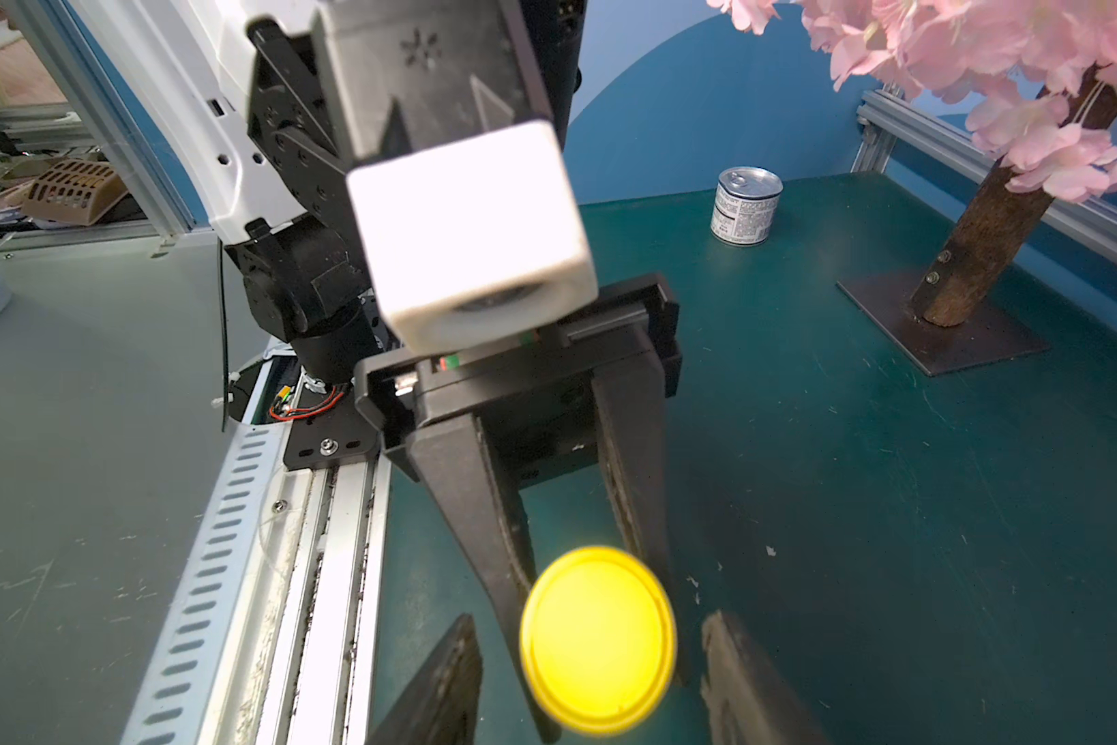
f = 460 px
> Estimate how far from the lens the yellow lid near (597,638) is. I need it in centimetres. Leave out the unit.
9.5
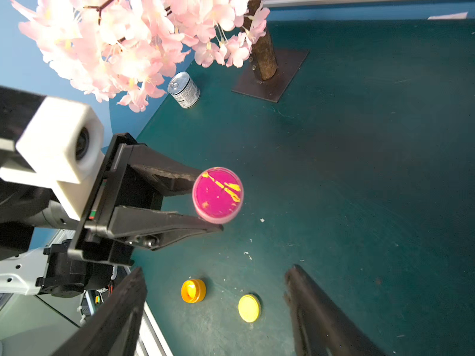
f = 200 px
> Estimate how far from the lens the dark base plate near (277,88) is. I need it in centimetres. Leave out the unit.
46.8
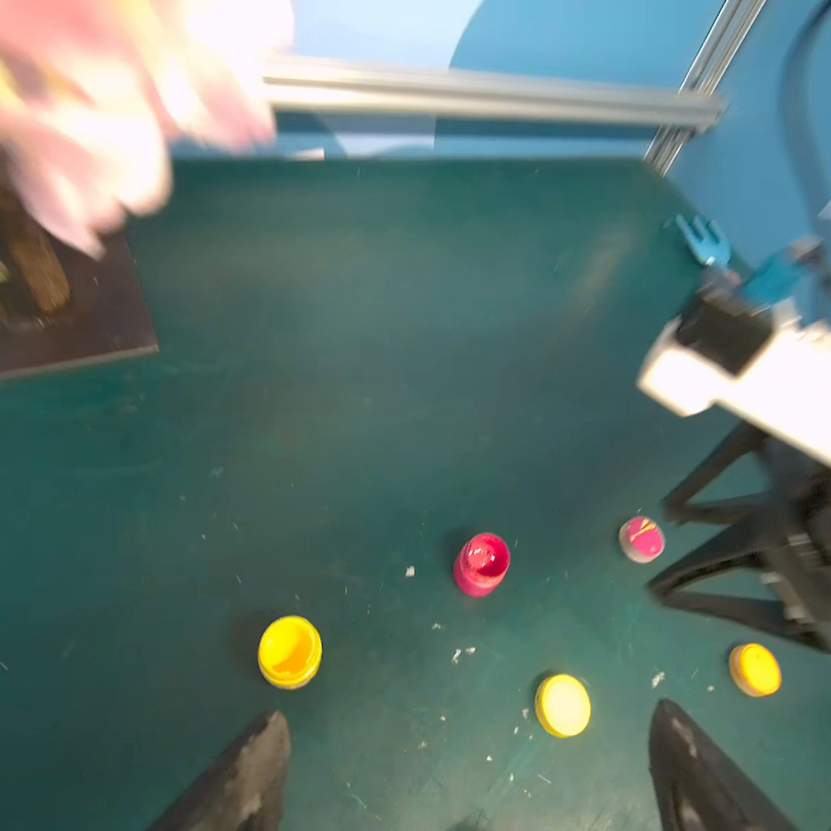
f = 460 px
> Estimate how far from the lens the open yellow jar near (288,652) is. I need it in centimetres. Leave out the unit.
25.4
